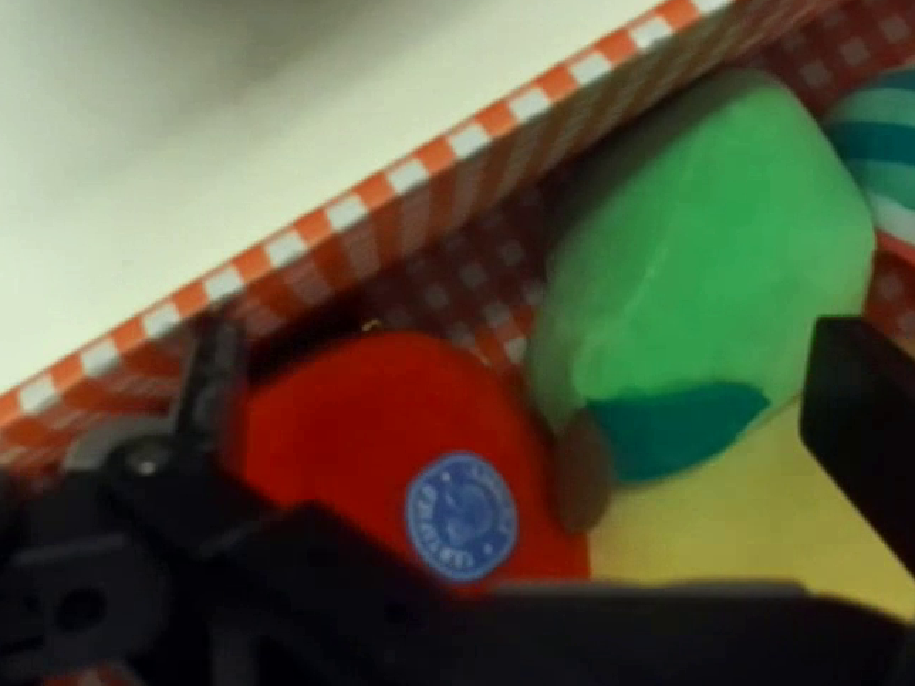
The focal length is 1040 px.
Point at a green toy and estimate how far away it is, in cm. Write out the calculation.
Position in the image: (716, 240)
Opposite edges: (530, 383), (849, 176)
Size in pixels = √((849 - 530)² + (383 - 176)²) = 380 px
True size ≈ 7.3 cm
Distance from the camera = focal length × true size / size in pixels = 1040 × 7.3 / 380 = 20.0 cm
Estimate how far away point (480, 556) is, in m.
0.184
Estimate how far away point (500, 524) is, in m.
0.187
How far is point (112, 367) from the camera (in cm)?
14.8
